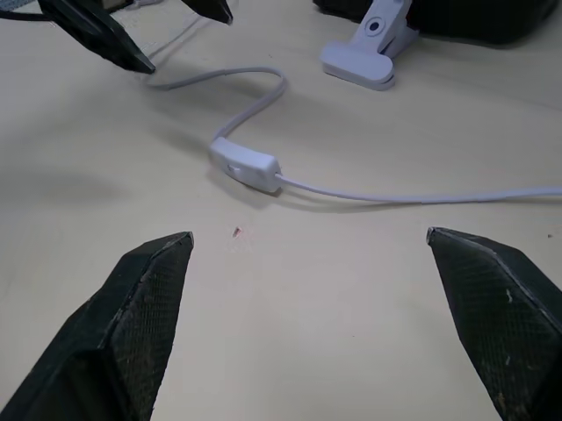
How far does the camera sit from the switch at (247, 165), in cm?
23.3 centimeters

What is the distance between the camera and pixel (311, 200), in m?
0.238 meters

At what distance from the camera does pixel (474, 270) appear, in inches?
3.1 inches

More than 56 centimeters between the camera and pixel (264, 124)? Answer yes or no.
no

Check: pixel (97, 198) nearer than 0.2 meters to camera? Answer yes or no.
no

